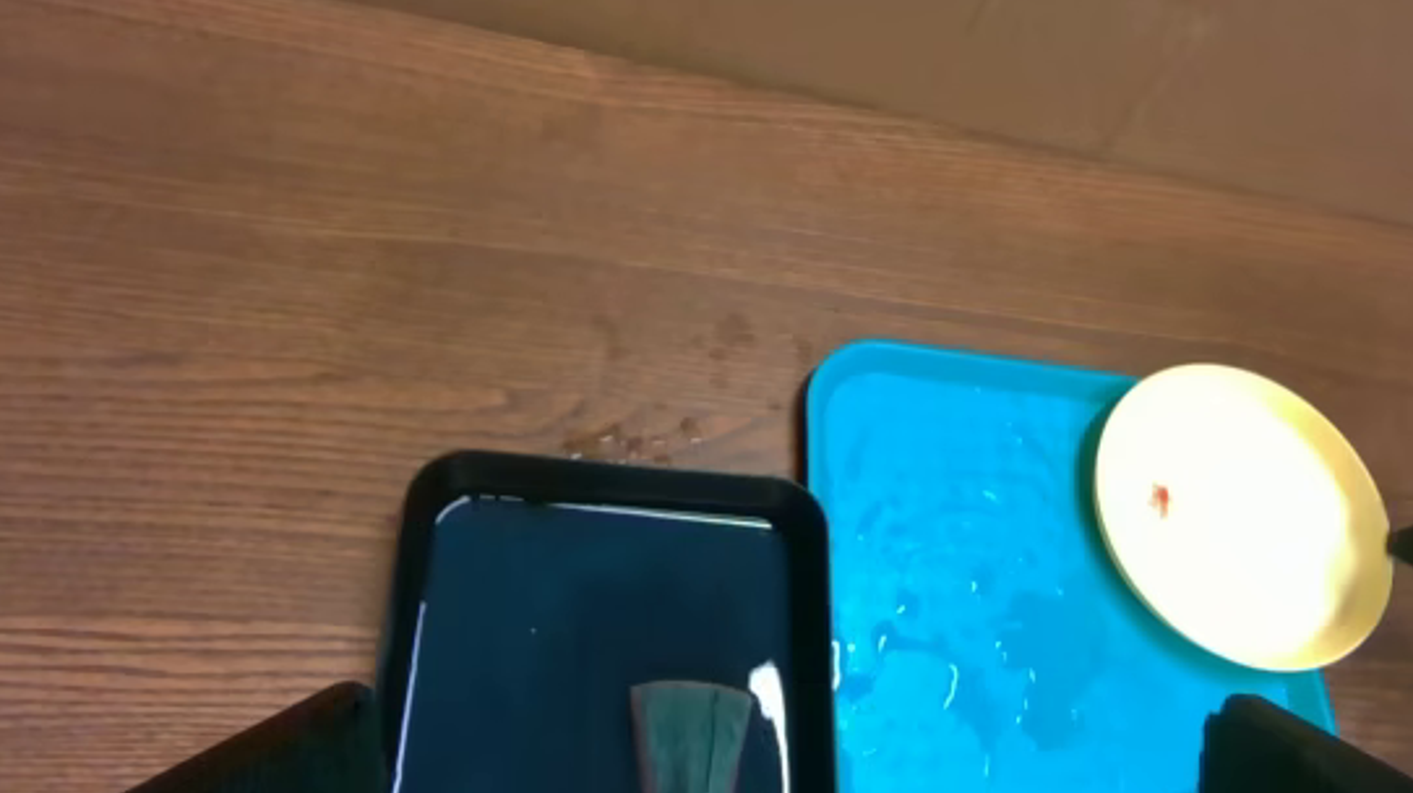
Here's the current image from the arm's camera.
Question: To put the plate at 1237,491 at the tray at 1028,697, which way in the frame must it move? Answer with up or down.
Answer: down

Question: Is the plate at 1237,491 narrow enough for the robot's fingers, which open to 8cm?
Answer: No

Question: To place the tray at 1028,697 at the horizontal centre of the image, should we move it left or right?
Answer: left

